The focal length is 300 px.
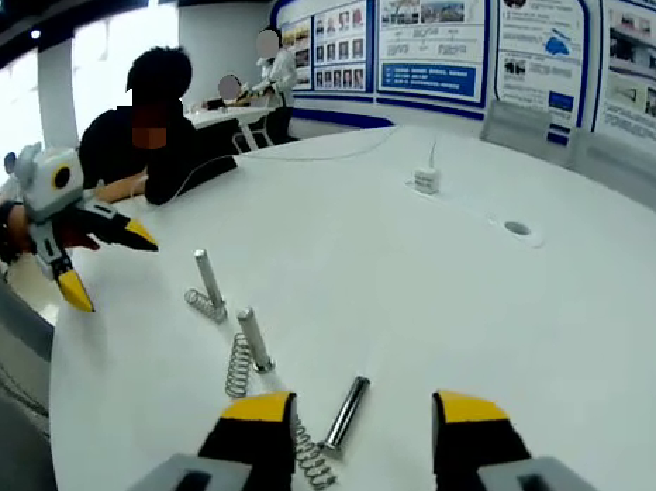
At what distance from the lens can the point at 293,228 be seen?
1.271ft

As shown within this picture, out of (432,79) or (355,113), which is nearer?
(432,79)

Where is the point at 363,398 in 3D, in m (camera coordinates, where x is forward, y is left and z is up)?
(0.179, -0.022, -0.103)

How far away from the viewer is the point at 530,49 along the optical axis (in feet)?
4.27

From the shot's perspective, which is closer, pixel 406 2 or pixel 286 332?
pixel 286 332

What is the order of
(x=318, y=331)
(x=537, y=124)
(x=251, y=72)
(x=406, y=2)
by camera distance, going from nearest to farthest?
1. (x=318, y=331)
2. (x=537, y=124)
3. (x=406, y=2)
4. (x=251, y=72)

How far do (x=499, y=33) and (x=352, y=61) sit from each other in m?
1.67

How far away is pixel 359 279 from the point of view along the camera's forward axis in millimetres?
290

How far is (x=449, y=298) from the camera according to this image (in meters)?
0.26

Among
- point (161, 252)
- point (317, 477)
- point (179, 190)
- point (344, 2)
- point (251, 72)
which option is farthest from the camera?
point (251, 72)

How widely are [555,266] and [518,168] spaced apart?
0.47m

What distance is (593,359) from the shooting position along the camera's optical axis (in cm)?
16.5

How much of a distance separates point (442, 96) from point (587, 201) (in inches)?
78.78

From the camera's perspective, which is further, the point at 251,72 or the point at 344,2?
the point at 251,72

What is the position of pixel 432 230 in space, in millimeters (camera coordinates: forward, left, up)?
(367, -135, 21)

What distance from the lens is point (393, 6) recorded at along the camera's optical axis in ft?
6.63

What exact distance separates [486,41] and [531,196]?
1892mm

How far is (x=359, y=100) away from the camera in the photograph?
2.88m

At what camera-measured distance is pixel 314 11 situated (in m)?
2.88

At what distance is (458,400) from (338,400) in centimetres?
11.3

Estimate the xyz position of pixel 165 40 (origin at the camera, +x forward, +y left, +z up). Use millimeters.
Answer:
(2961, 2399, 2865)

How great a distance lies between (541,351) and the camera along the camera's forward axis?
7.40 inches

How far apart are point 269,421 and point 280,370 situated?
125mm
